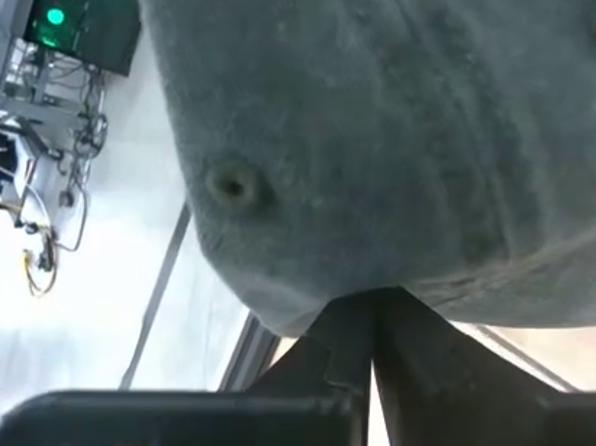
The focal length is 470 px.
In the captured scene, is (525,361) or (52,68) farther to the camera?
(52,68)

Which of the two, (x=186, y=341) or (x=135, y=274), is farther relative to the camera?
(x=135, y=274)

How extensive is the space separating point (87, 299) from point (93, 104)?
1080 mm

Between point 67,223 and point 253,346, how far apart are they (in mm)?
2771

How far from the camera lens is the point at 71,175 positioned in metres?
2.817

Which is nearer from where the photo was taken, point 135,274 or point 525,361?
point 525,361

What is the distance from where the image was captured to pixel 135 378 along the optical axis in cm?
208.7

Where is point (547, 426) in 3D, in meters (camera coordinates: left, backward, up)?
(-0.020, -0.036, -0.016)

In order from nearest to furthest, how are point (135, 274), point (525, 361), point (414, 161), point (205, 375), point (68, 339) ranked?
point (414, 161) < point (525, 361) < point (205, 375) < point (135, 274) < point (68, 339)

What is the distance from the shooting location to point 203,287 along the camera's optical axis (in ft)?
6.020

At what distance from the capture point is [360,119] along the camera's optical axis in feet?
0.283

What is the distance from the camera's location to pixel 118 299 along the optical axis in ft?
7.483

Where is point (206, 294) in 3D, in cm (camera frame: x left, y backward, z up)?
(34.3, -181.5, -27.2)

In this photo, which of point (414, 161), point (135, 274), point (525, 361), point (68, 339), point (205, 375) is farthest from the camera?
point (68, 339)

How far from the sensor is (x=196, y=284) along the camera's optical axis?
1869 millimetres

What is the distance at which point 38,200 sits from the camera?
3.082m

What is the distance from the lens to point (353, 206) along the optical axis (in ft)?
0.302

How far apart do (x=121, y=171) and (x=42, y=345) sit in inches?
46.84

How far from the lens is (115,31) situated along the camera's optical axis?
235.0 centimetres

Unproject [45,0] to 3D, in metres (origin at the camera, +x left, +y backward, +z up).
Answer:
(1.154, -2.203, 1.022)

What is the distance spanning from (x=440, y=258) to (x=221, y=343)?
5.597 feet

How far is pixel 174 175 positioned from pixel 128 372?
897 mm

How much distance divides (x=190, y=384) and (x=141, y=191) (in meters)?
0.949
